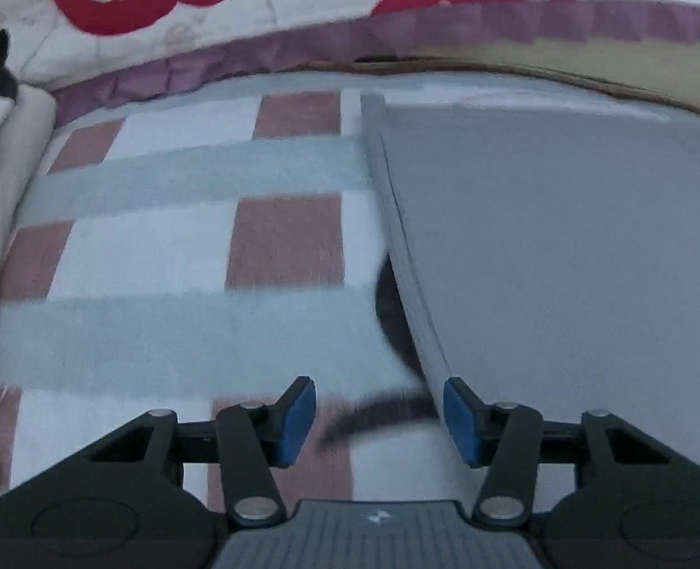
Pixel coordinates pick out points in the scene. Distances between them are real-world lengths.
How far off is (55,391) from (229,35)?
32.4cm

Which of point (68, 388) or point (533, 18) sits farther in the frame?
point (533, 18)

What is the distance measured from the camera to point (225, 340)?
0.225m

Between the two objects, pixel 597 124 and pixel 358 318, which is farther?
pixel 597 124

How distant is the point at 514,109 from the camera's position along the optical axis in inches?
13.49

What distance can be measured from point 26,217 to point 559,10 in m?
0.514

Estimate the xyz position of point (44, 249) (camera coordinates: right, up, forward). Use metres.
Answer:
(-0.235, 0.027, 0.258)

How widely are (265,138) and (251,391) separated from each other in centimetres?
20.6

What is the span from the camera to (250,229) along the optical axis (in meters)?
0.268

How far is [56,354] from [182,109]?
24.8cm

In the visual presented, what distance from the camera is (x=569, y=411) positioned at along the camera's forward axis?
177mm

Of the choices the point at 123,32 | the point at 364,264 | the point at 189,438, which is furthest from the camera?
the point at 123,32

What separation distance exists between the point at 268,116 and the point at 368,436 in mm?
272

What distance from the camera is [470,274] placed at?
0.225 metres

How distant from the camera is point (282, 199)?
28.3 cm

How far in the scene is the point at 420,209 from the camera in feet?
0.826

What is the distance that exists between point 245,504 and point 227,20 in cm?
38.6

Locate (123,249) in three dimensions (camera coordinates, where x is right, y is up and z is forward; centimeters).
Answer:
(-15.6, 2.4, 25.9)

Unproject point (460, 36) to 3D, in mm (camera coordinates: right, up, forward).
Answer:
(99, 233, 334)

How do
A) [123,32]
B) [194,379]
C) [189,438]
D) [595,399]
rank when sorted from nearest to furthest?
[189,438] < [595,399] < [194,379] < [123,32]

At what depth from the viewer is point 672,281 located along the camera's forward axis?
21.8cm

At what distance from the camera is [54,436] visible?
0.187 meters

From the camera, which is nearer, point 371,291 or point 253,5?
point 371,291
